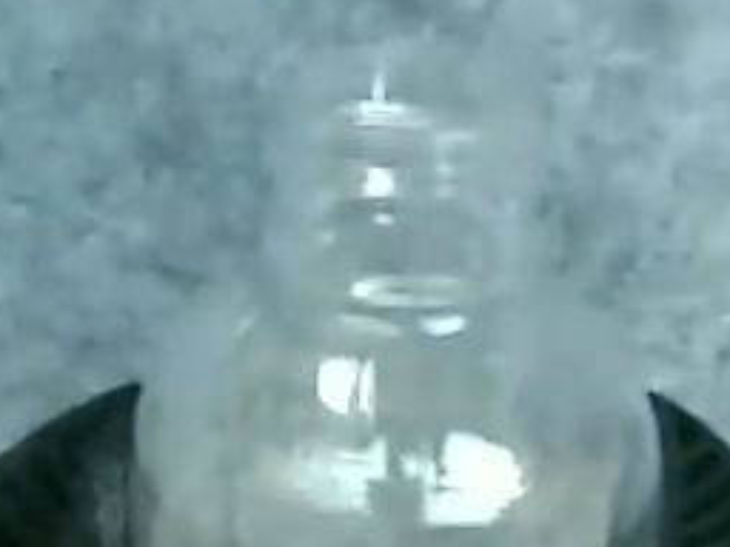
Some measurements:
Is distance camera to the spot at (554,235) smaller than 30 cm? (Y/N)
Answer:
Y
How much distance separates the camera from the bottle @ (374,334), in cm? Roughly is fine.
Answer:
Looks like 11 cm.
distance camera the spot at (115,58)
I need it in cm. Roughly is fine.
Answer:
About 11 cm.
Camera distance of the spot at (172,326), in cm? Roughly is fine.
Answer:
Estimated at 12 cm.
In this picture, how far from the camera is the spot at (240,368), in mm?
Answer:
Roughly 114 mm from the viewpoint.
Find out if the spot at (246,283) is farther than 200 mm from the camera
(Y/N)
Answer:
N
